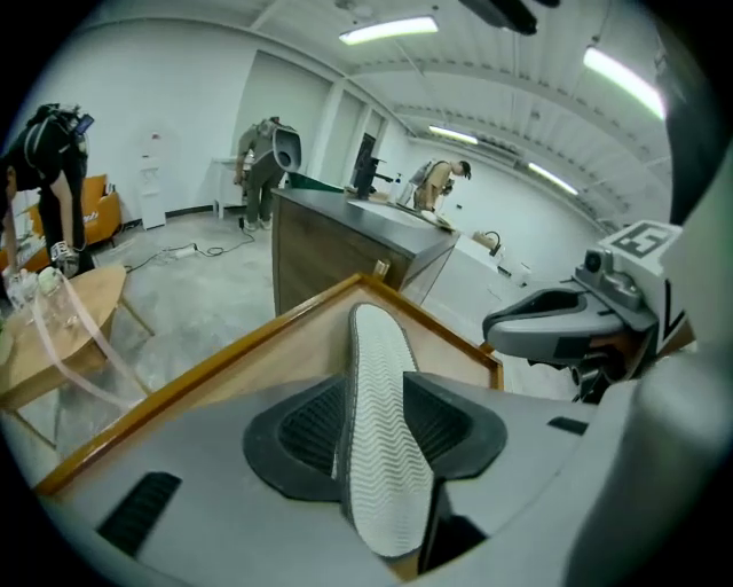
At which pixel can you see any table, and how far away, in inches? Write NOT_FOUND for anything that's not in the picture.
(291, 350), 6.8 inches

